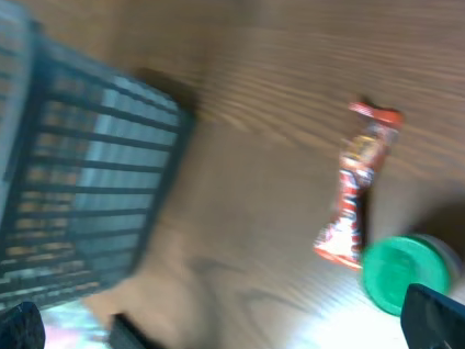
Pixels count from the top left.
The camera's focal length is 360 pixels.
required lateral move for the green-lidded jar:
Right.
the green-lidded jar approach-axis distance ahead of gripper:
16.3 cm.
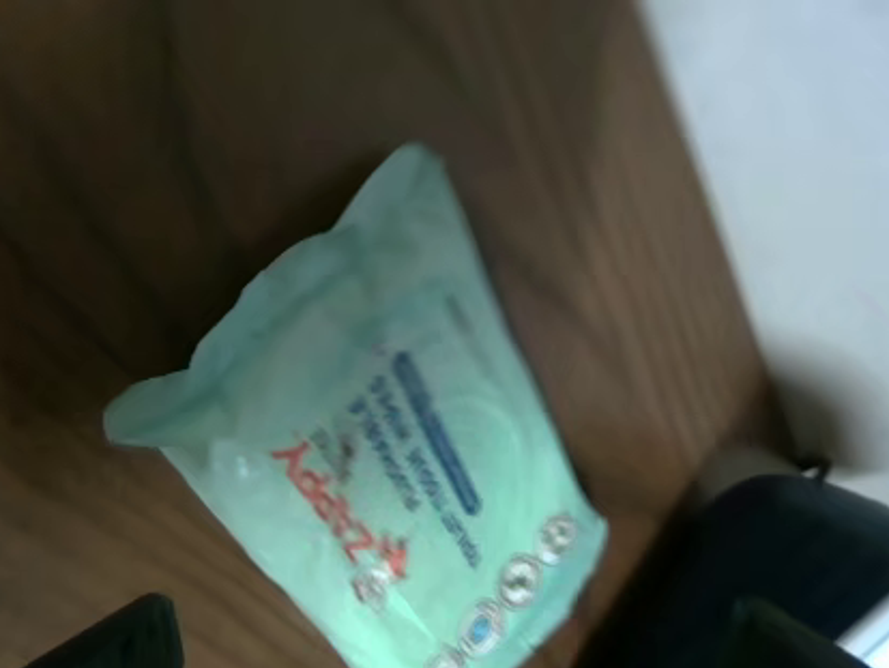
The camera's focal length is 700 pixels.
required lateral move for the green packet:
Left.
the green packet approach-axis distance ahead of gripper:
4.9 cm.
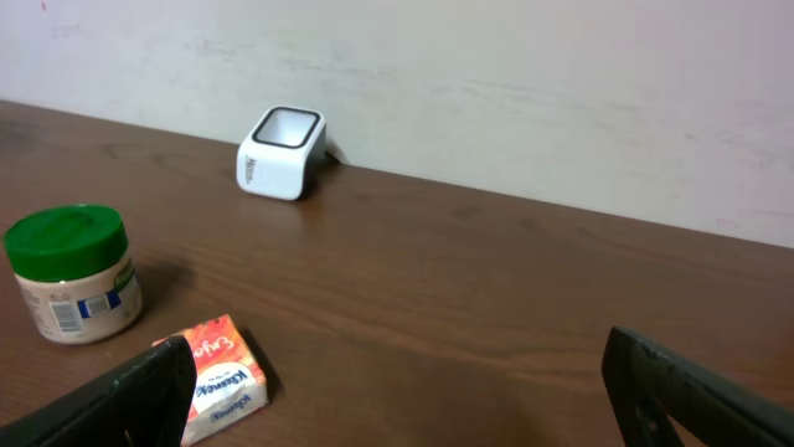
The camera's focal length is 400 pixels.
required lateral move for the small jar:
Left.
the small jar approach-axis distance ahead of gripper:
15.4 cm.
